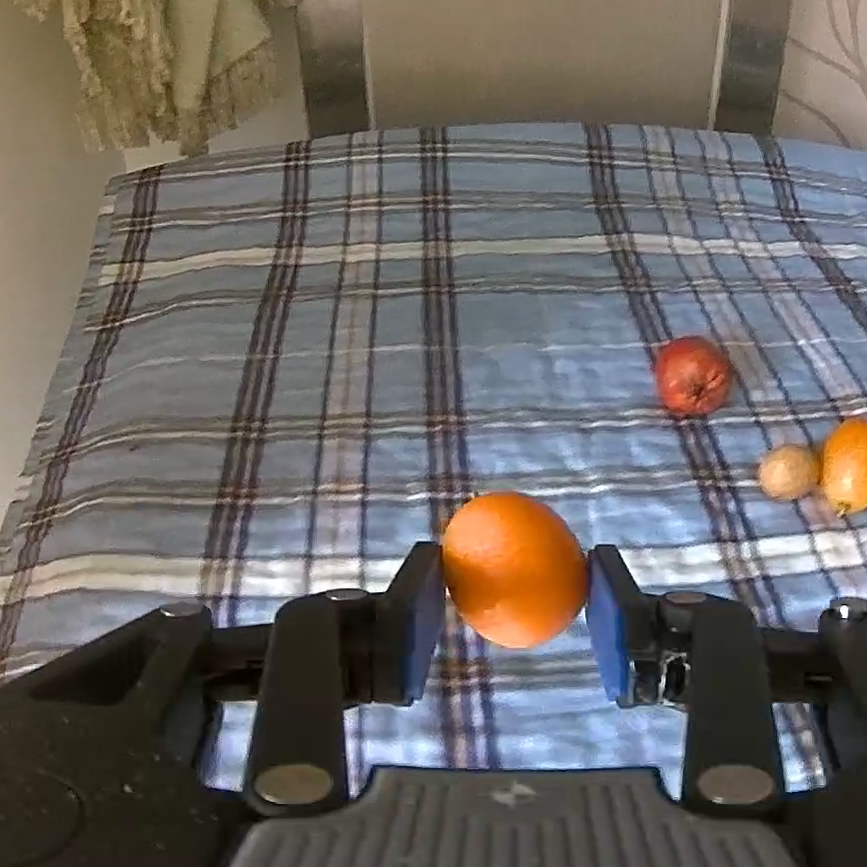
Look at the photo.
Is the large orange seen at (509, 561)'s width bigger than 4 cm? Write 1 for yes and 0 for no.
0
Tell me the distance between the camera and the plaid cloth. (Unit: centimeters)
35.4 cm.
